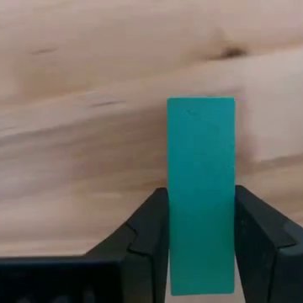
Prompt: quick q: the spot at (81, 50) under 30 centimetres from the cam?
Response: yes

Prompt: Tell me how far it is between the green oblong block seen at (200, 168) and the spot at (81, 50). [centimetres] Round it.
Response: about 8 centimetres

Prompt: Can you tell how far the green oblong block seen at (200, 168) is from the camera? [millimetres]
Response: about 91 millimetres

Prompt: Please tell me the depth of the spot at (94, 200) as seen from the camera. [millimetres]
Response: about 129 millimetres

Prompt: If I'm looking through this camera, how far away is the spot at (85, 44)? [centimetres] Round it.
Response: about 12 centimetres

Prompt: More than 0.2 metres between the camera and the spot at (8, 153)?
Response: no

